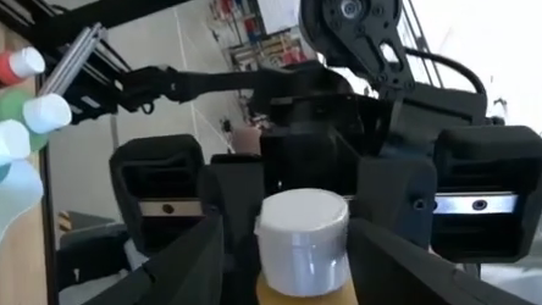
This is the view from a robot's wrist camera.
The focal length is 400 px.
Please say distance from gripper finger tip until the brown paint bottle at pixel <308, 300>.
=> 1.9 cm
